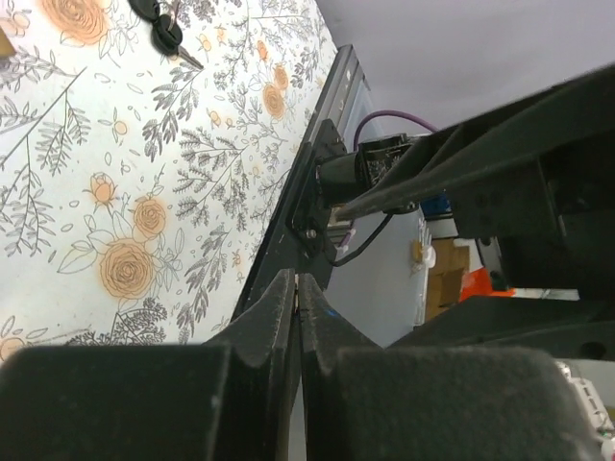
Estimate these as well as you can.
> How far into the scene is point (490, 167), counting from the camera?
14.4 cm
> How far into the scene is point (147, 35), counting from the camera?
28.5 cm
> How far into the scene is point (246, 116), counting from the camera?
38.0 cm
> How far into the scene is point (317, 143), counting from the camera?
48.9 cm
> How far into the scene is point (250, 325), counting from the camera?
9.1 cm
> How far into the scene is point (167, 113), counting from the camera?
29.5 cm
